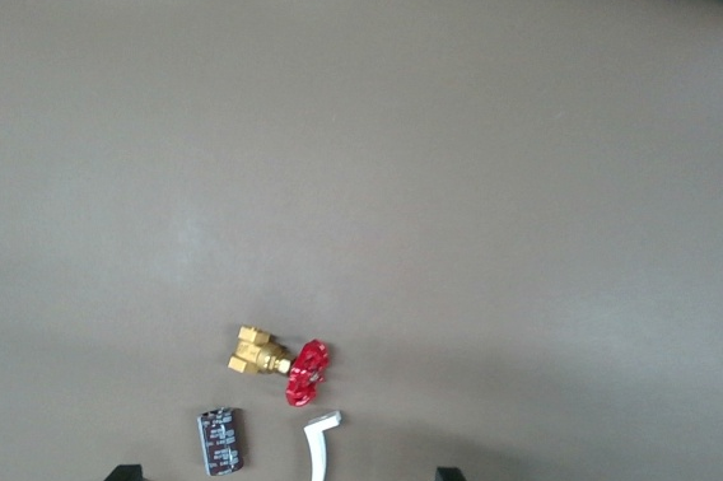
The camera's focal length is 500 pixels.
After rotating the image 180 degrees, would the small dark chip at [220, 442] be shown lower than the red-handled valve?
no
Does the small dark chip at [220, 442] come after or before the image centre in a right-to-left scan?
after
